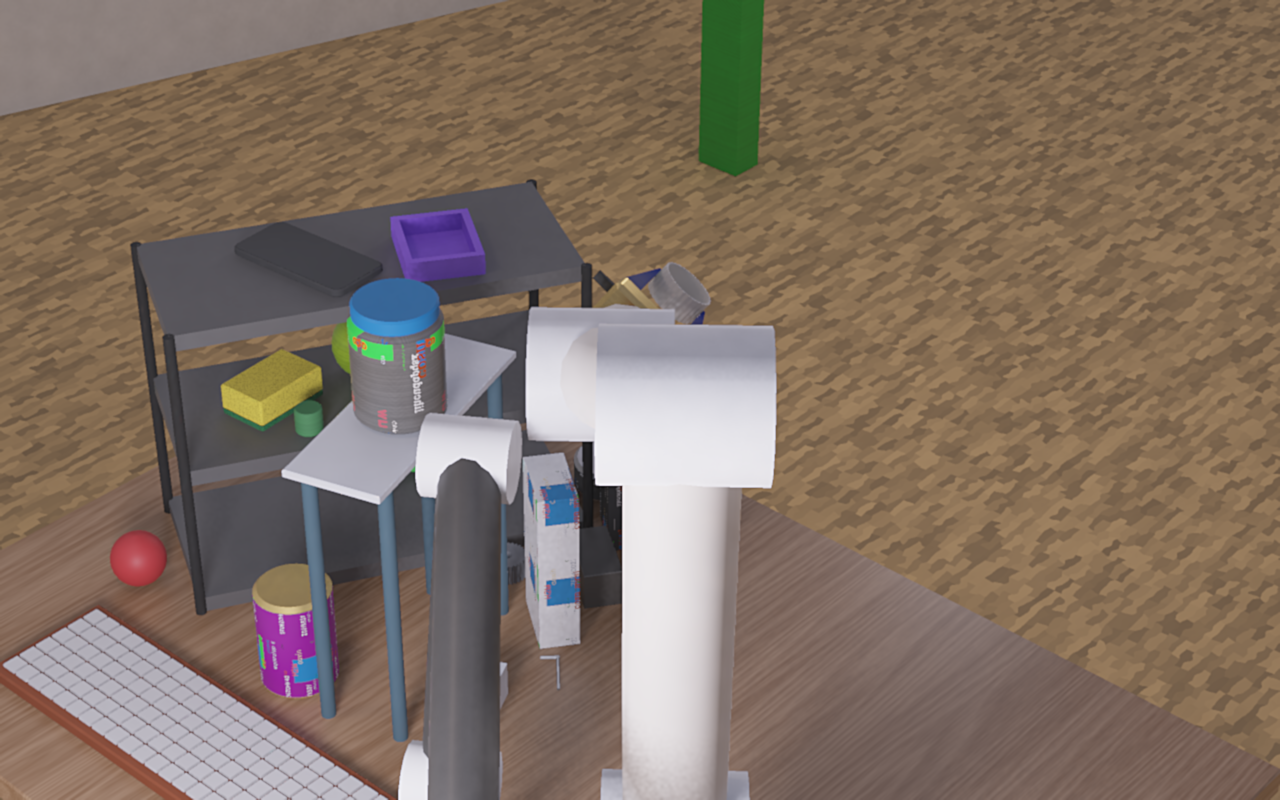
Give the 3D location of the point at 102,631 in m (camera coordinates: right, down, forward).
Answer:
(-0.522, 0.225, 2.292)

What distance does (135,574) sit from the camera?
234.2 centimetres

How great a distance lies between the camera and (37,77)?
478.9 centimetres

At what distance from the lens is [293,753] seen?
214.4cm

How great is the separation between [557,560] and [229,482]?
1.518ft

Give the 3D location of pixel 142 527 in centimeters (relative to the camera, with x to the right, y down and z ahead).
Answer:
(-51.8, 13.3, 245.6)

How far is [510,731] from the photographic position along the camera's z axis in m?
2.197

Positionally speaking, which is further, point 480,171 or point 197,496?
point 480,171

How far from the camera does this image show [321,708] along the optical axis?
2206 mm

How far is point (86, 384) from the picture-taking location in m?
3.963

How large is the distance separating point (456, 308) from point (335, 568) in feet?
6.015

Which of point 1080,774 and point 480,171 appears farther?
point 480,171

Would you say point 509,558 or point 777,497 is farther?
point 777,497

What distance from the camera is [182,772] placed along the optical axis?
2.123 meters

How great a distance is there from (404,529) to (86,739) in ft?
1.352

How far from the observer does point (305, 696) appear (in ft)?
7.309

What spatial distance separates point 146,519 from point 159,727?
0.352 meters
